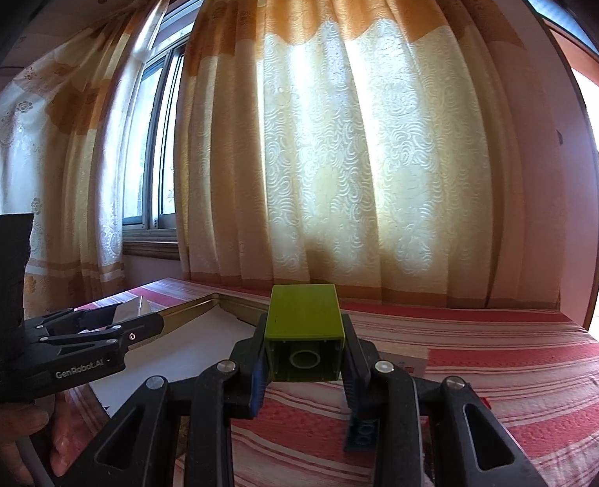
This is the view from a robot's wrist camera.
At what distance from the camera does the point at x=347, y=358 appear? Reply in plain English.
Somewhere near 0.082 m.

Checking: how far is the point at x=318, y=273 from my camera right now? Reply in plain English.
It's 0.565 m away.

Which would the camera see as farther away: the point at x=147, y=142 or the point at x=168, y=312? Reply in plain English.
The point at x=147, y=142, it's more distant.

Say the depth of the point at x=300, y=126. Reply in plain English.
It's roughly 0.537 m from the lens.

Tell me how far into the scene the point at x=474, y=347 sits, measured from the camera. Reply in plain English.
About 0.285 m.

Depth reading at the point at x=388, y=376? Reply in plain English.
Depth: 0.068 m.

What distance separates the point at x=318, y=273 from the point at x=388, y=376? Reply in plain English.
That's roughly 0.498 m.

